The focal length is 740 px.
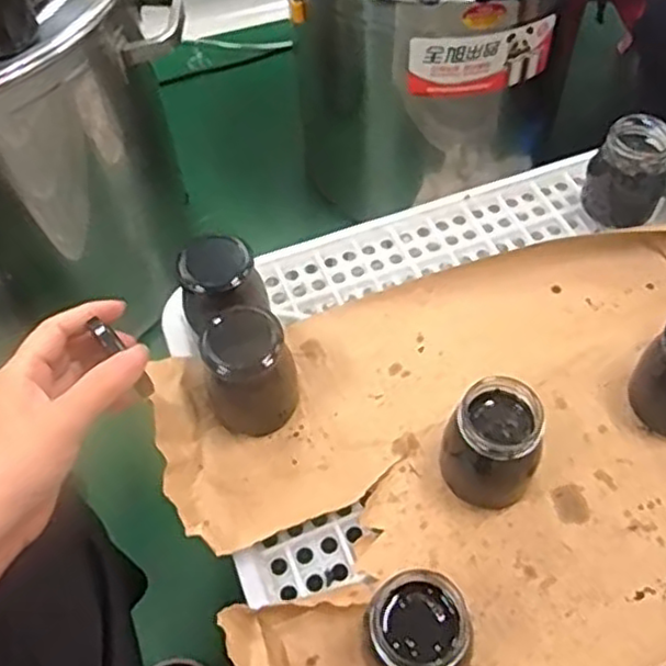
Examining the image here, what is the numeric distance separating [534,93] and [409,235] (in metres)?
0.44

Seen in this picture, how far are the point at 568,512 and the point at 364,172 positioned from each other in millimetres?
710

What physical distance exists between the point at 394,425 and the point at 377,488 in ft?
0.17

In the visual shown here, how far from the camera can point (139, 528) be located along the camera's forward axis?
812 mm

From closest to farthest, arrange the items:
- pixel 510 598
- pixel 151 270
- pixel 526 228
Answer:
pixel 510 598, pixel 526 228, pixel 151 270

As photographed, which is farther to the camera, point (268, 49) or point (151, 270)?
point (268, 49)

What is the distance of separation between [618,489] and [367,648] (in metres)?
0.22

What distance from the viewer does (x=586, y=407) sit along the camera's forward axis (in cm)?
57.6

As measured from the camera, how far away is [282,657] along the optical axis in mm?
485

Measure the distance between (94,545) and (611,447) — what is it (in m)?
0.37

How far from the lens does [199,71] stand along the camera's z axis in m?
1.35

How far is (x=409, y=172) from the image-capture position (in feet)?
3.66

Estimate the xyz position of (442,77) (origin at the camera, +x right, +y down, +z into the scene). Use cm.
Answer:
(12.9, -30.0, 85.0)

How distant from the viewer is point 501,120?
1.04m

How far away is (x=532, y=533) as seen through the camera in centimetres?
52.5

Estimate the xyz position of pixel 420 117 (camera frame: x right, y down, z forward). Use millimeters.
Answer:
(128, -314, 1064)

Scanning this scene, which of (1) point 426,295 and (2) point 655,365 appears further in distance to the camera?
(1) point 426,295

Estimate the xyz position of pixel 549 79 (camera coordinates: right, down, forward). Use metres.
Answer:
(0.295, -0.346, 0.987)

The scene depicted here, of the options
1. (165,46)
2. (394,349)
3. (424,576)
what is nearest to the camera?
(424,576)

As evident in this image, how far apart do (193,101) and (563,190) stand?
2.698 ft

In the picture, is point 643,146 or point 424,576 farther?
point 643,146

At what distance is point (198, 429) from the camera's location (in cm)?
57.4

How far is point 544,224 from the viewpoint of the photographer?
2.266 feet
